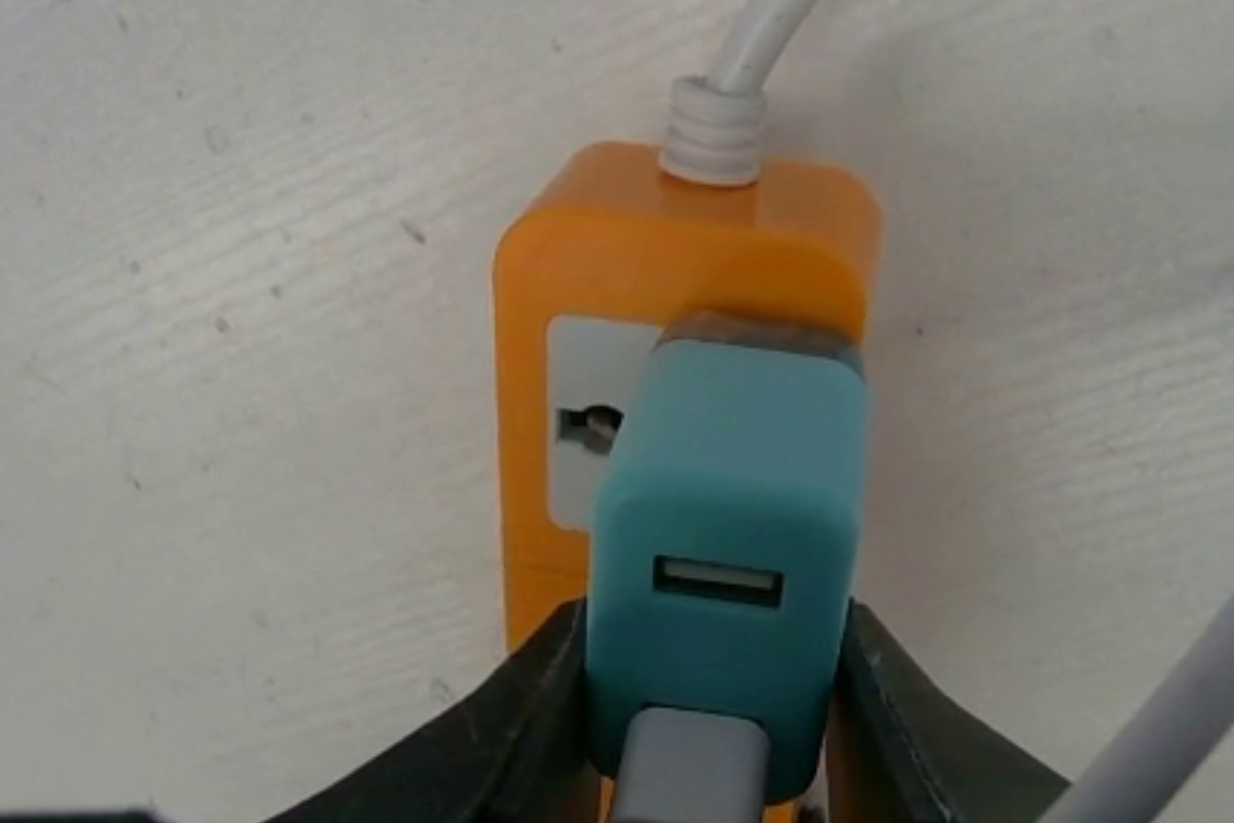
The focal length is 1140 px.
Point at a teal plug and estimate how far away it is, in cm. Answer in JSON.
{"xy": [732, 493], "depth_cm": 11.6}
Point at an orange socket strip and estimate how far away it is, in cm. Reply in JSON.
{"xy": [628, 246], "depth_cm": 14.1}
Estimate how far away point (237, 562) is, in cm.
23.1
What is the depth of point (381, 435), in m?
0.219
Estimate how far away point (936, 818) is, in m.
0.080
